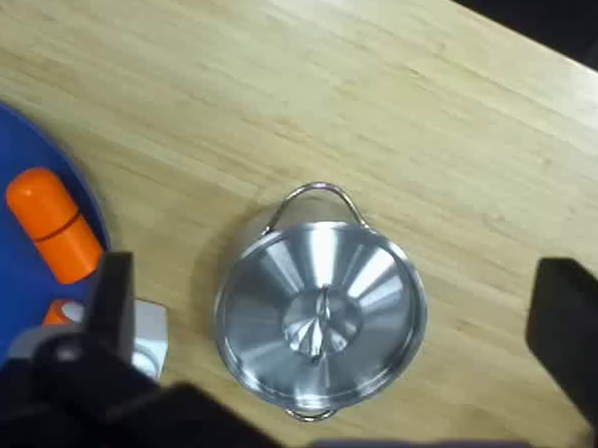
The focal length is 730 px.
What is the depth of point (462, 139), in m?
0.446
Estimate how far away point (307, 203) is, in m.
0.451
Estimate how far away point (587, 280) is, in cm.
14.2
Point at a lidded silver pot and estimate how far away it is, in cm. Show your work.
Position in the image: (321, 318)
Endpoints: (243, 385), (389, 239)
Size in pixels = sqrt((389 - 243)^2 + (385 - 239)^2) = 206 px
True size: about 12.0 cm
Distance = focal length * true size / size in pixels = 730 * 12.0 / 206 = 42.5 cm
